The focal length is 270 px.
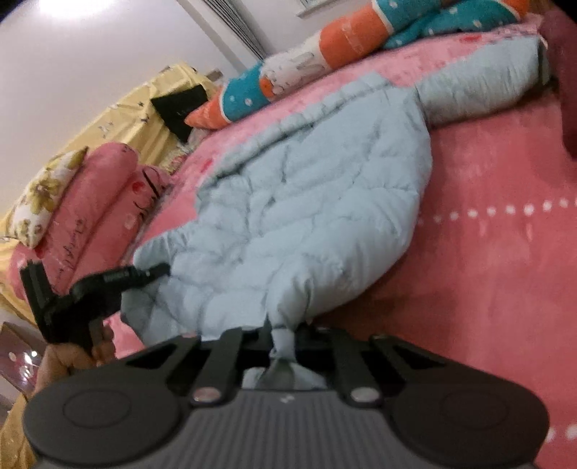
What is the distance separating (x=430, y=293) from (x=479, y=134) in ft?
0.66

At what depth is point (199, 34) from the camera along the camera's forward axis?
173.3 centimetres

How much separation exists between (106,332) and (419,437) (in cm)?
27.8

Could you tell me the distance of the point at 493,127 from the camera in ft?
0.69

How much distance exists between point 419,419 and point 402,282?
0.15 m

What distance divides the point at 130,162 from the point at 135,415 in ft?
2.99

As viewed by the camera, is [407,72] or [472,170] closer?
[472,170]

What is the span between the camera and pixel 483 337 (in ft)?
0.41

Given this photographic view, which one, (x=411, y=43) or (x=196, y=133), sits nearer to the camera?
(x=411, y=43)

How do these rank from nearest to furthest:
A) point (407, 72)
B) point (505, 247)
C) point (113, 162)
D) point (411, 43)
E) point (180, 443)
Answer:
point (180, 443) < point (505, 247) < point (407, 72) < point (411, 43) < point (113, 162)

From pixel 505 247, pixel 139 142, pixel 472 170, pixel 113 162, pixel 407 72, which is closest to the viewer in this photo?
pixel 505 247

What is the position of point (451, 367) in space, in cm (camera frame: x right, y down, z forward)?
(4.8, 3.4, 6.3)

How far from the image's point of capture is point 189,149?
116.4 centimetres

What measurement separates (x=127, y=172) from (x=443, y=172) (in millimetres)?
870

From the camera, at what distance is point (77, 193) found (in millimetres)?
624

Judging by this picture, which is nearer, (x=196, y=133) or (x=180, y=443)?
(x=180, y=443)

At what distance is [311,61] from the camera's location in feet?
2.33

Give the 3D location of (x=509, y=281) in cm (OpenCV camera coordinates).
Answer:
(14.5, 1.9, 13.1)

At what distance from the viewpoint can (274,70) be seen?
0.79 meters

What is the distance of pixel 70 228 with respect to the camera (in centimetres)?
59.7

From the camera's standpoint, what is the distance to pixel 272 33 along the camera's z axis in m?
1.80

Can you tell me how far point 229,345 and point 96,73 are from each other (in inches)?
75.85

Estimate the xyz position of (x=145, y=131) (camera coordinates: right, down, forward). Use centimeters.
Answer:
(-76.9, -65.2, 119.8)
